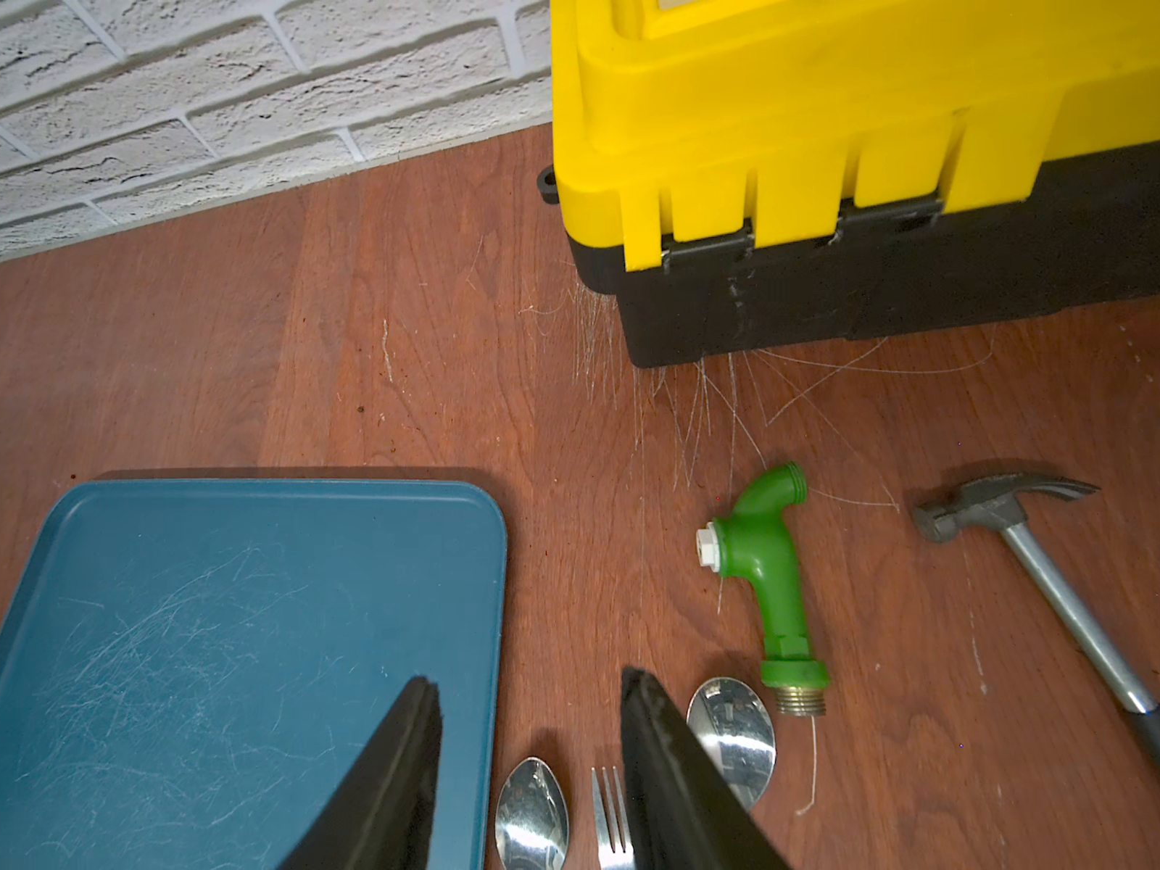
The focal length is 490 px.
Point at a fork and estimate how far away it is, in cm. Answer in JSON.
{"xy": [612, 835], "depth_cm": 22.1}
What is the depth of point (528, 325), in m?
0.33
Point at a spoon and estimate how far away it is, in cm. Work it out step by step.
Pixel: (531, 813)
Edges: (496, 813), (567, 813)
Size in the image = 567 - 496 = 71 px
Physical size ≈ 3.4 cm
Distance = focal length · physical size / size in the image = 490 · 3.4 / 71 = 23.5 cm
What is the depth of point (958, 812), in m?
0.20
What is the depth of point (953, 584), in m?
0.22
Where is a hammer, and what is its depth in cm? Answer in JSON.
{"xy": [985, 502], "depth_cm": 21.3}
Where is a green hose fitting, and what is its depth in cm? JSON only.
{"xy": [743, 541], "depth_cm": 22.5}
